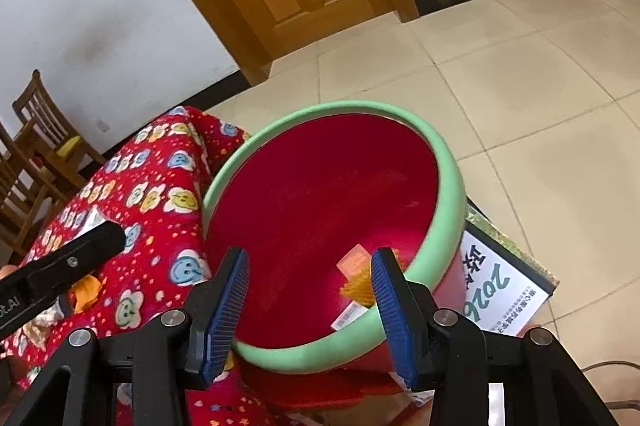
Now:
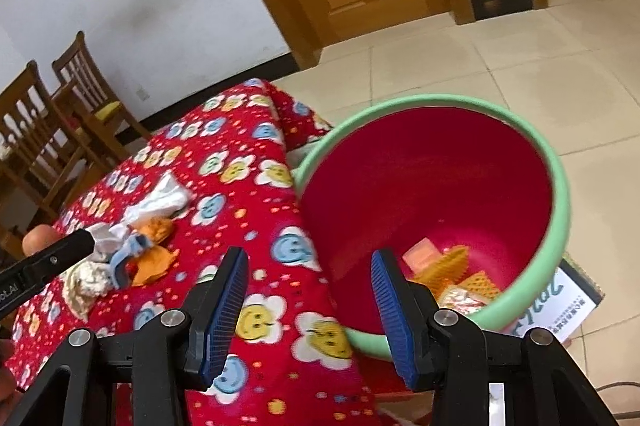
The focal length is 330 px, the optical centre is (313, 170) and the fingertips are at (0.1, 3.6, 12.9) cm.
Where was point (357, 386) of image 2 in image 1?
[234, 397]
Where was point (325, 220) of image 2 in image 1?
[244, 236]
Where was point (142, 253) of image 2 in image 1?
[78, 283]
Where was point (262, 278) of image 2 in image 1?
[161, 298]
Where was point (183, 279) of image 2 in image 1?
[109, 304]
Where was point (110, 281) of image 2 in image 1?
[58, 311]
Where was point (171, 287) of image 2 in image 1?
[101, 312]
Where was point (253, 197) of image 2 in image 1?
[160, 224]
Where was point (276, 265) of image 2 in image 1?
[172, 286]
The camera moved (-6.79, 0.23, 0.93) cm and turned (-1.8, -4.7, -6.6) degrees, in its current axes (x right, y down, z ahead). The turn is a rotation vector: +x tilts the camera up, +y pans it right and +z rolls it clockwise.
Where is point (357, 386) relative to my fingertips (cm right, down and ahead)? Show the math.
In image 1: (234, 397)
Lens distortion: too large to triangulate
Estimated depth ≈ 14.3 cm
Right of the camera ≈ 2.3 cm
Down from the camera ≈ 11.2 cm
Offset = (right, down, depth) - fingertips = (2.3, 11.2, 14.3) - (0.1, 3.6, 12.9) = (2.2, 7.6, 1.4) cm
Between the fingers? no
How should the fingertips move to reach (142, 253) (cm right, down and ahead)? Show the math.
In image 1: (78, 283)
Lens distortion: too large to triangulate
Estimated depth ≈ 26.0 cm
Right of the camera ≈ -15.3 cm
Down from the camera ≈ 7.4 cm
Offset = (right, down, depth) - fingertips = (-15.3, 7.4, 26.0) - (0.1, 3.6, 12.9) = (-15.4, 3.8, 13.1) cm
Between the fingers? no
